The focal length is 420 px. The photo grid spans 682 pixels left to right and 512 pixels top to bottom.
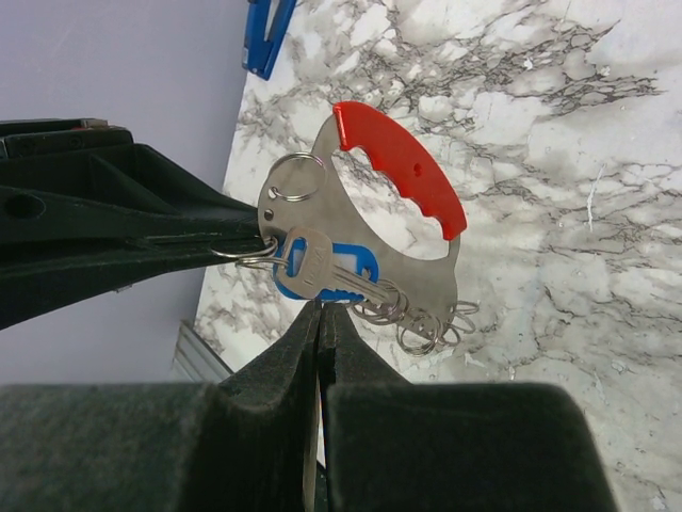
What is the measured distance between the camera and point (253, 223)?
153mm

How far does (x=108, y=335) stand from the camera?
66.1 cm

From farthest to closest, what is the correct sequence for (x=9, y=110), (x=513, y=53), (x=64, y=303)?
(x=9, y=110) > (x=513, y=53) > (x=64, y=303)

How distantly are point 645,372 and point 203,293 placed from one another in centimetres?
59.8

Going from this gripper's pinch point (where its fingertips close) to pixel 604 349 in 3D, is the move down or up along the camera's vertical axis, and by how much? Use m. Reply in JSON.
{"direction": "down", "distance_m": 0.037}

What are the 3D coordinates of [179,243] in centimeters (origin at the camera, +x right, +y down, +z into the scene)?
(-5.8, -0.5, 14.8)

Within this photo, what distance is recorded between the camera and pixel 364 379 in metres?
0.080

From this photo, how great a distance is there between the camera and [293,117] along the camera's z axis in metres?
0.530

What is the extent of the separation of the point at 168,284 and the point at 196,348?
0.118 metres

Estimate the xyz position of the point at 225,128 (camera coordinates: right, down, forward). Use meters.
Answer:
(-0.191, -0.210, 0.678)

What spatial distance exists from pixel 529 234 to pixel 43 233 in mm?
278

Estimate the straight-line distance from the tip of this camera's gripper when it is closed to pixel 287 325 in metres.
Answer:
0.359

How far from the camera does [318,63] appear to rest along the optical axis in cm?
50.3

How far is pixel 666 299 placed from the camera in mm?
232

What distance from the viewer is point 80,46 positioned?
0.538 metres

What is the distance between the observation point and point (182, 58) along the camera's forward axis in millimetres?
614

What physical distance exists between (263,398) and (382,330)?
12.88 inches

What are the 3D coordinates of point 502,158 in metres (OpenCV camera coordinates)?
(0.120, -0.075, 0.314)

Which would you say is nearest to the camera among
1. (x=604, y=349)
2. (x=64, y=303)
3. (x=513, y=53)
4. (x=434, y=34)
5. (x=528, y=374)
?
(x=64, y=303)

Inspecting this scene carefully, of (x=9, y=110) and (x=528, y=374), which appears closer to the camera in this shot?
(x=528, y=374)

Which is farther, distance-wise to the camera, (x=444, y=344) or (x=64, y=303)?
(x=444, y=344)

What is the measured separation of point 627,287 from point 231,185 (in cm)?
53.4

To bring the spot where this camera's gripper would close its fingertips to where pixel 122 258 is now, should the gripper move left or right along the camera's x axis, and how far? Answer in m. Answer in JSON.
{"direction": "left", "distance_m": 0.069}

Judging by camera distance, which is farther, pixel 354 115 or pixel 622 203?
pixel 622 203

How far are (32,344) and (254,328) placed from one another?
33.6 centimetres

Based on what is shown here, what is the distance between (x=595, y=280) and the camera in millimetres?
260

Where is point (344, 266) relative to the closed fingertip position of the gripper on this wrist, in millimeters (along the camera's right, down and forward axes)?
(7, -15, 17)
